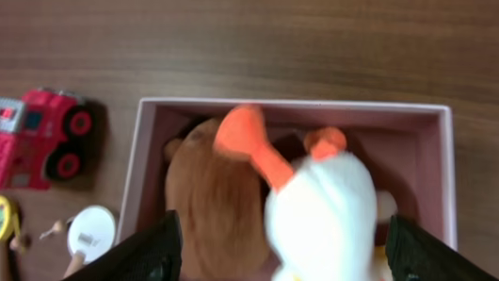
Query: Say whether the brown plush toy is less than 0.06m from the pincer tips. Reply YES or NO.
Result: NO.
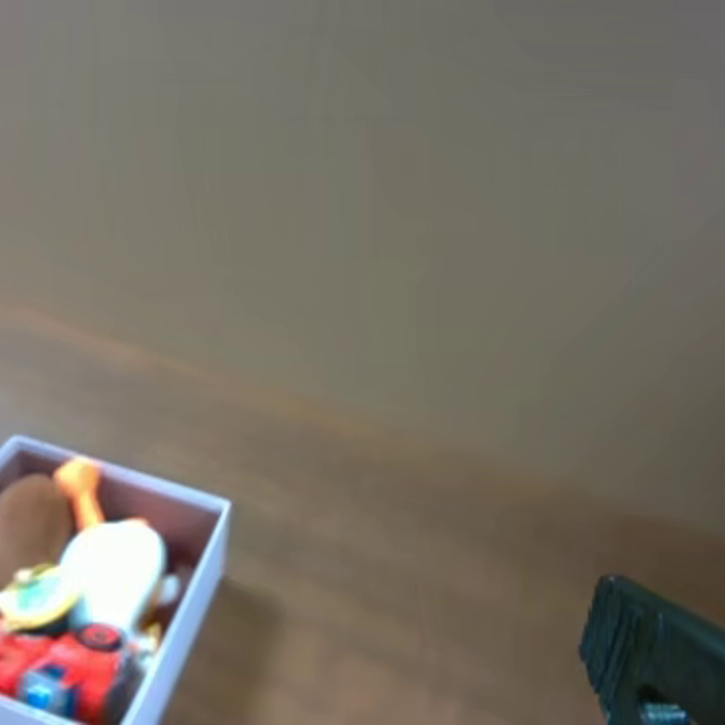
Query: Say whether the brown plush toy is less than 0.2m from the pincer tips. Reply YES or NO.
Result: NO.
